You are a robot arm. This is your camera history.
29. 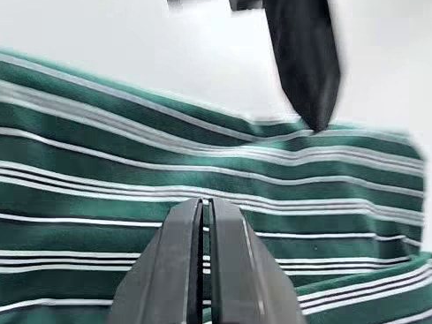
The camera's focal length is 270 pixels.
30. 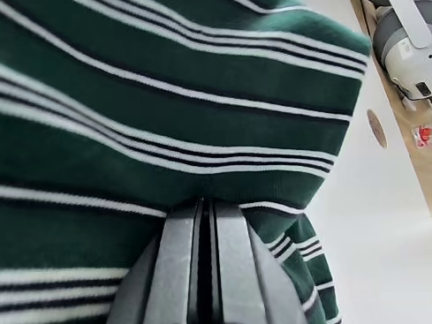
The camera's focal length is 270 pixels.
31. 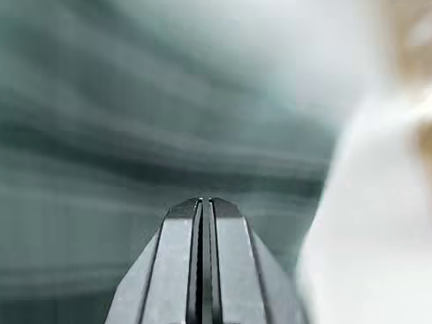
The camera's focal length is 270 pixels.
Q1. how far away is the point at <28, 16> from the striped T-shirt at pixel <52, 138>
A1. 4.6cm

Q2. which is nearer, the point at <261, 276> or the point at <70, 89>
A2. The point at <261, 276>

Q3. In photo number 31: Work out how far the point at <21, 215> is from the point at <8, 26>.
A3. 6.6cm

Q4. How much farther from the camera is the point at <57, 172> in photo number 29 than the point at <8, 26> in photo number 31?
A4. 4.8cm

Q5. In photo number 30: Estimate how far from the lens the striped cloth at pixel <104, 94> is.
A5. 8.5cm

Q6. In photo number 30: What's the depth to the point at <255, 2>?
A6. 11.8cm

